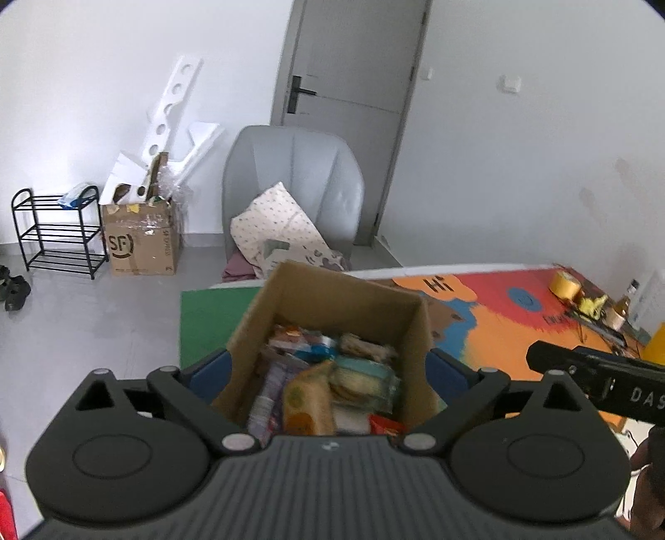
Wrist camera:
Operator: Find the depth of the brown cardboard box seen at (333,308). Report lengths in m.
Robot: 0.33m
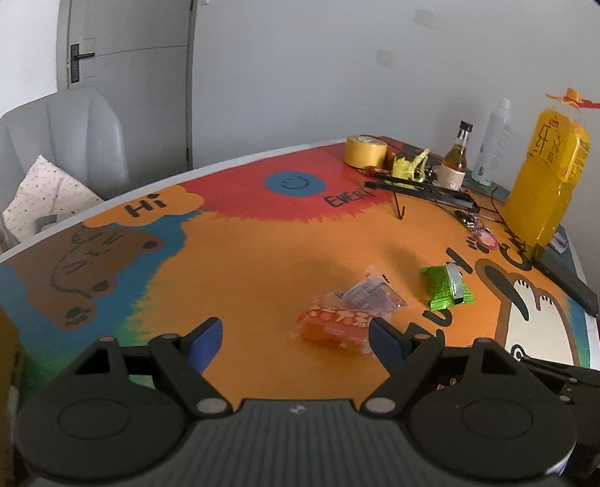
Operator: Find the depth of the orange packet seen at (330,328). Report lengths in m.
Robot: 0.19m
